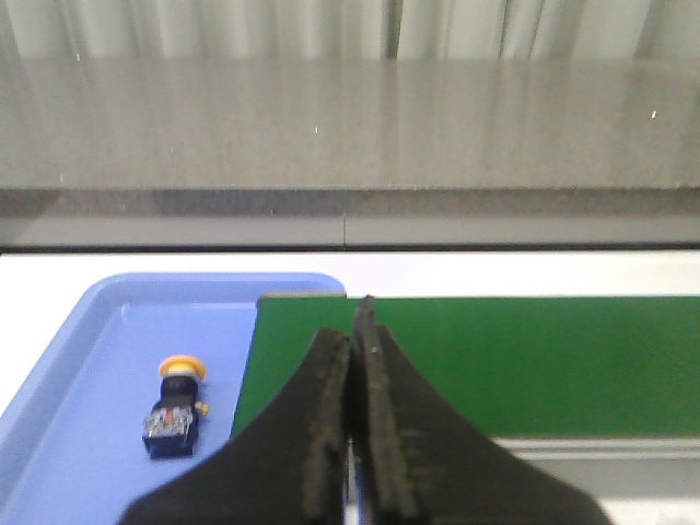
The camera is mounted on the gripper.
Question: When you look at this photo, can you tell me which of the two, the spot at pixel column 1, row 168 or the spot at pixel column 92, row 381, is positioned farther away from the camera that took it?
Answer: The spot at pixel column 1, row 168

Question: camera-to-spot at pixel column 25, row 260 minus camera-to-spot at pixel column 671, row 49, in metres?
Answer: -0.518 meters

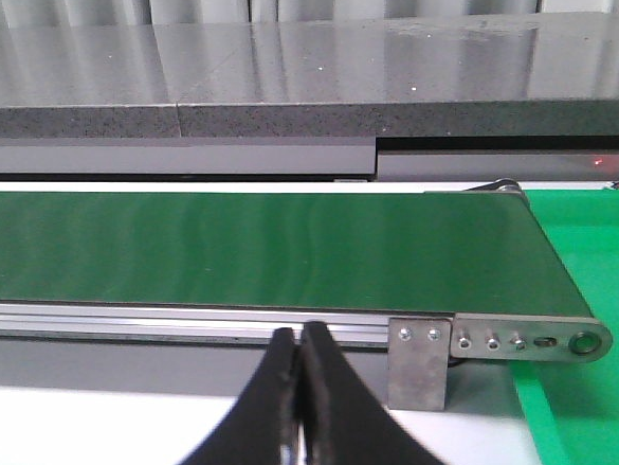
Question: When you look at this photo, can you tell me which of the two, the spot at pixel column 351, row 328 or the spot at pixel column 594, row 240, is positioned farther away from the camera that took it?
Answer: The spot at pixel column 594, row 240

